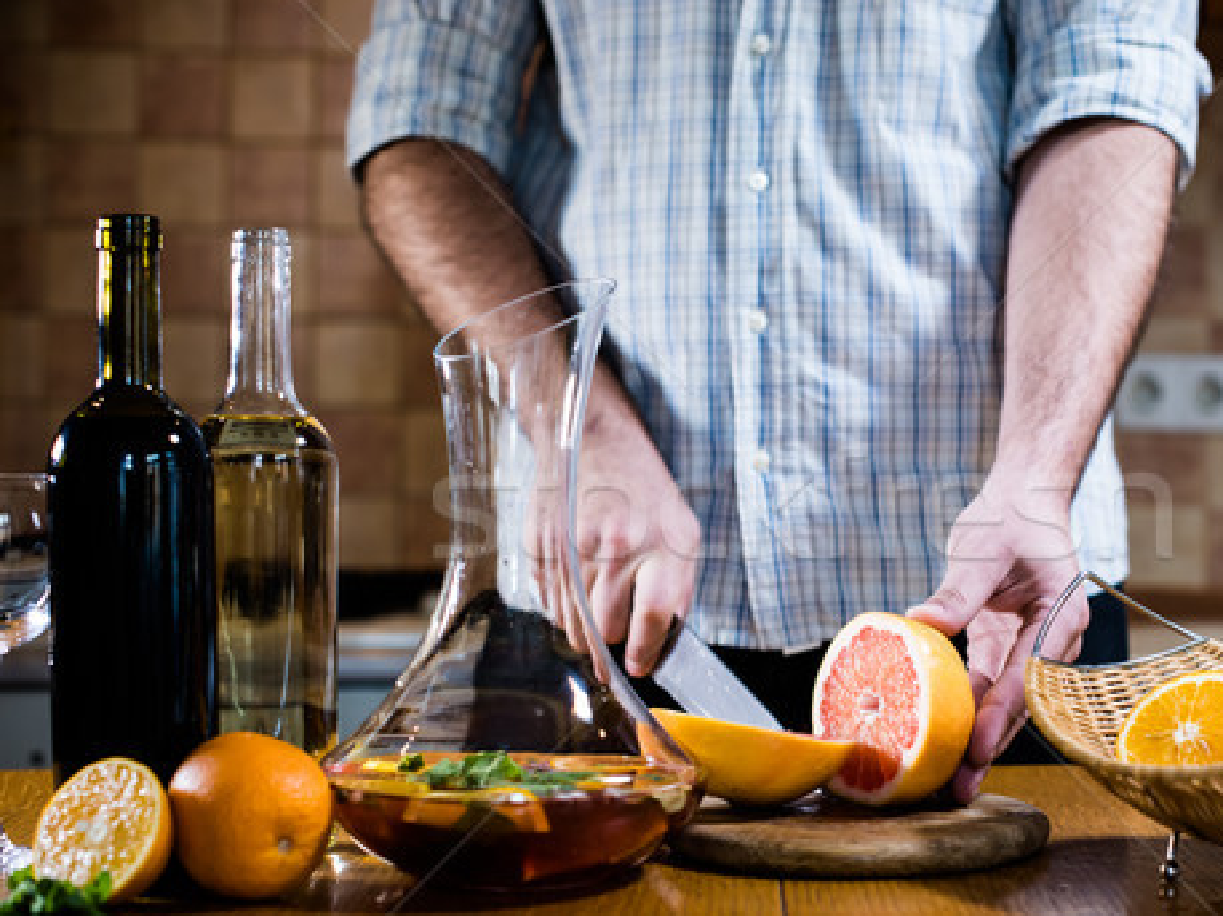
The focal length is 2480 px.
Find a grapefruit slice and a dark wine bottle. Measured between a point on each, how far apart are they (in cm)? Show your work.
Grapefruit slice: at (754, 757), depth ≈ 125.6 cm
Dark wine bottle: at (129, 543), depth ≈ 115.8 cm
Offset across the image ≈ 31.0 cm
Depth offset = 125.6 - 115.8 = 9.8 cm
Straight-line distance = sqrt(offset across the image^2 + depth offset^2) = sqrt(31.0^2 + 9.8^2) = 32.5 cm
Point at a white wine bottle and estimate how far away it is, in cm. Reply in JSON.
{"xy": [273, 522], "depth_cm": 125.4}
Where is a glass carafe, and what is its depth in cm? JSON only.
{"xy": [516, 644], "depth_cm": 119.0}
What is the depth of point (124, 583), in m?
1.158
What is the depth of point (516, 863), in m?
1.124
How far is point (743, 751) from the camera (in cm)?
125.5
